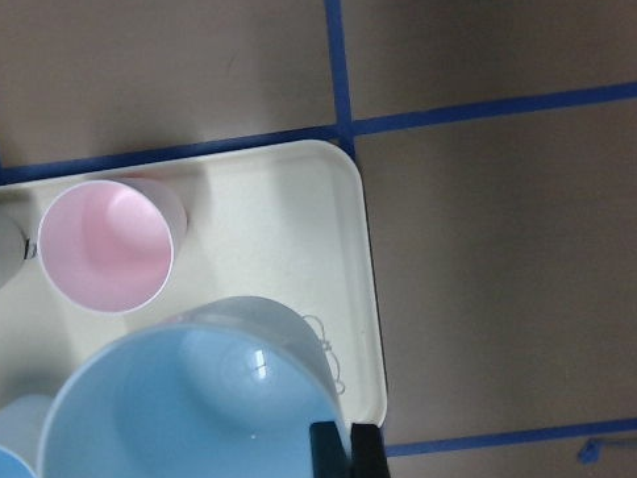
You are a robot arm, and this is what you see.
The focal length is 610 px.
### Measure the straight-line distance from the point at [277, 106] to the point at [249, 394].
A) 0.148m
B) 0.232m
C) 0.094m
D) 0.364m
B) 0.232m

### Which of the point at [249, 394] and the point at [391, 353] is the camera farther from?
A) the point at [249, 394]
B) the point at [391, 353]
B) the point at [391, 353]

### What is the depth value of the point at [204, 190]?
A) 0.150m
B) 0.414m
C) 0.249m
D) 0.688m
B) 0.414m

